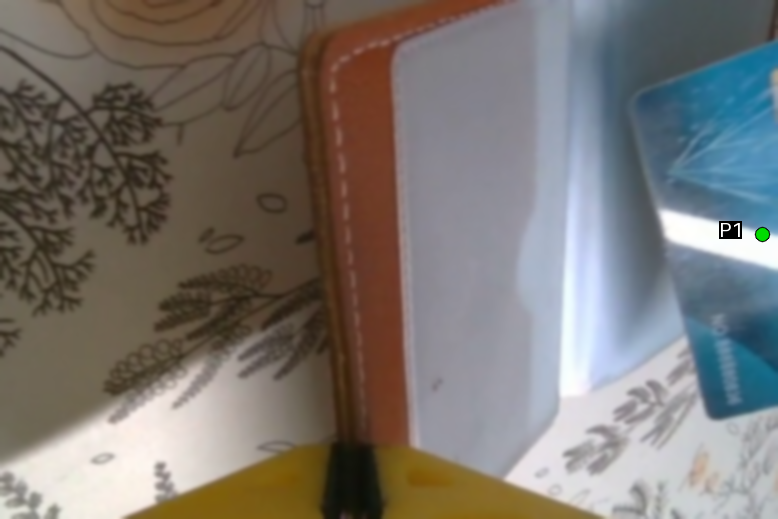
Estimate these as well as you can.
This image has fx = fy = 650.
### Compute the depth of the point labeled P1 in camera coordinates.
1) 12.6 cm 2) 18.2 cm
1) 12.6 cm

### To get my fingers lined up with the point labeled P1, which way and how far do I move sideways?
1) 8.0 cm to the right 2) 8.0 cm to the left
1) 8.0 cm to the right

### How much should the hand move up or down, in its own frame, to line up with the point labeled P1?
1.7 cm up.

